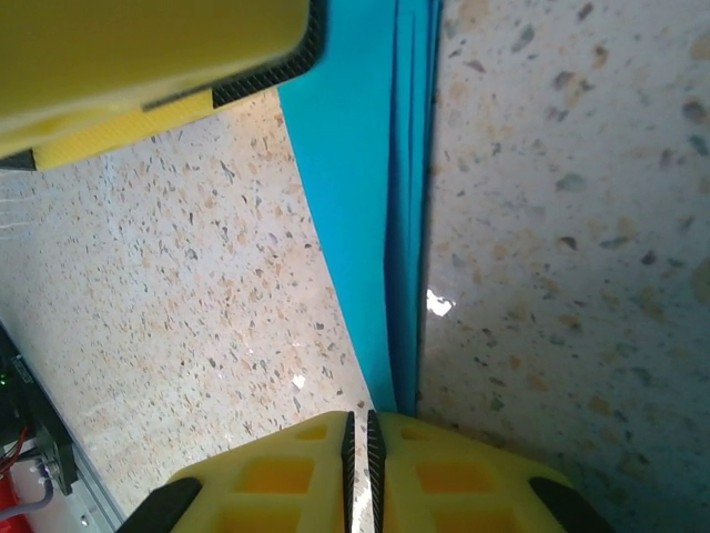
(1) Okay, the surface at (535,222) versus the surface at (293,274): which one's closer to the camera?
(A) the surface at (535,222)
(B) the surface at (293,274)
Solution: A
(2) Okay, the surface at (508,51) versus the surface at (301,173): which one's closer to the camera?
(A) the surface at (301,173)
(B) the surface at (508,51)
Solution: B
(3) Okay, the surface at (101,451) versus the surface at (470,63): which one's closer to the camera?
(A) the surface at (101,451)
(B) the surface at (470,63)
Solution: B
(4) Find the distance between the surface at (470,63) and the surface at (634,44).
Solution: 0.02 metres
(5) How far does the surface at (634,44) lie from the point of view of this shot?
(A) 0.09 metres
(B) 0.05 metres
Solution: B
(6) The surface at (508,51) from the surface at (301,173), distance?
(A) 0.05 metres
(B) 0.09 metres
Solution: A
